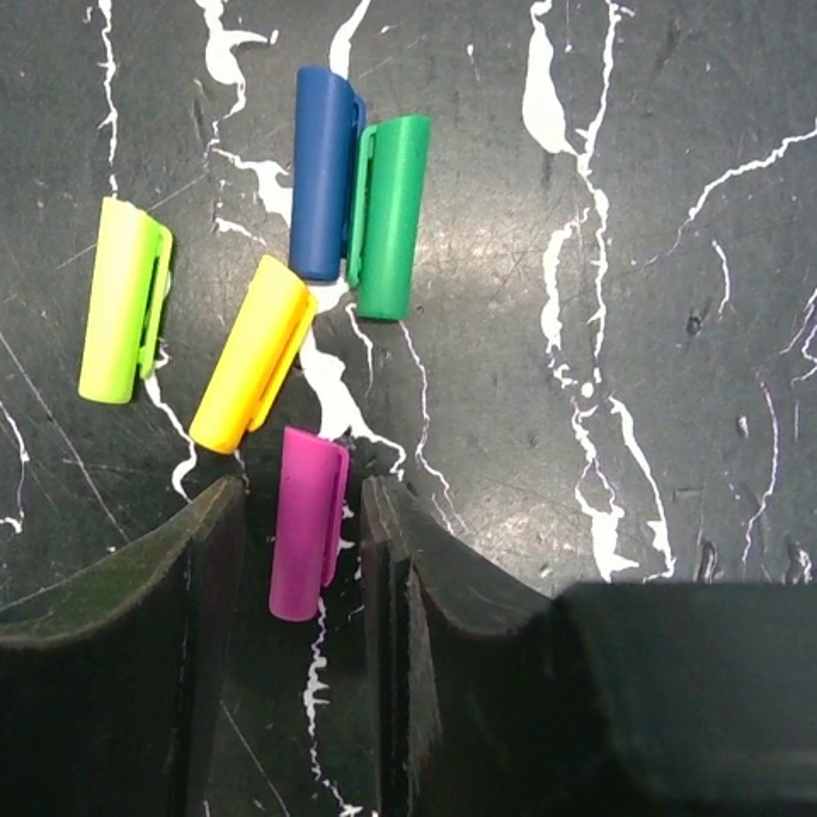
distance from camera to the blue cap at (331, 111): 133 millimetres
breadth of the blue cap at (331, 111): 12 millimetres
est. length of the magenta-capped pen at (315, 463): 41 millimetres
the green pen cap at (392, 160) width (real): 13 millimetres
the green pen cap at (392, 160) depth value: 134 millimetres
the magenta-capped pen at (315, 463) measured width: 14 millimetres
